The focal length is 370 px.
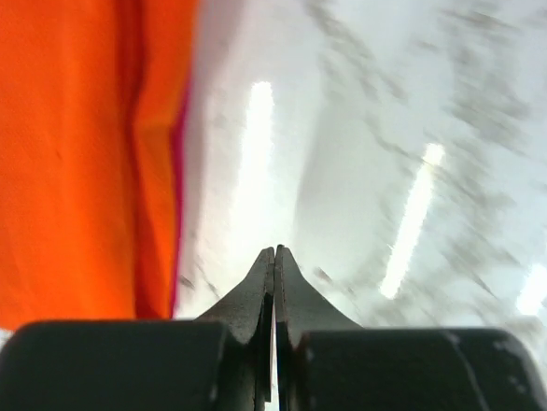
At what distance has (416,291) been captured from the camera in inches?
7.52

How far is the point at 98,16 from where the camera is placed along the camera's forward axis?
0.150 meters

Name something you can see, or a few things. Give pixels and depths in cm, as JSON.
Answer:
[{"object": "orange t-shirt", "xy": [59, 145], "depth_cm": 17.9}]

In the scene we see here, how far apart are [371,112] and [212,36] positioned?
7.7cm

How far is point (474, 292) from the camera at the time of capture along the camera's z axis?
18.6 cm

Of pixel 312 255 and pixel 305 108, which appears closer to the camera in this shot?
pixel 305 108

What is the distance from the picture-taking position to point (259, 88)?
165 mm

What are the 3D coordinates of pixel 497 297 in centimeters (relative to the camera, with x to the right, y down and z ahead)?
(11.6, 4.7, 18.5)

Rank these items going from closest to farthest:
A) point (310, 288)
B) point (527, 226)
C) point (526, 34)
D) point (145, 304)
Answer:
point (310, 288) → point (526, 34) → point (527, 226) → point (145, 304)

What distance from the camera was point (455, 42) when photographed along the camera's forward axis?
0.146 meters

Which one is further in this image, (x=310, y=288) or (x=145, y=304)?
(x=145, y=304)

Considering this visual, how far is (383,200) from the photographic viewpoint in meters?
0.175

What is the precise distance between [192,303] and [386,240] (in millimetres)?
119

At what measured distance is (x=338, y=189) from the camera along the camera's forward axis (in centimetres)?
17.7

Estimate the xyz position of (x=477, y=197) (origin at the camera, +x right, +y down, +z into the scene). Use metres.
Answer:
(0.095, -0.004, 0.167)

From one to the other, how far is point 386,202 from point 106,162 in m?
0.133

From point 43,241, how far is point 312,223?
6.01 inches

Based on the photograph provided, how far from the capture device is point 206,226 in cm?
19.7
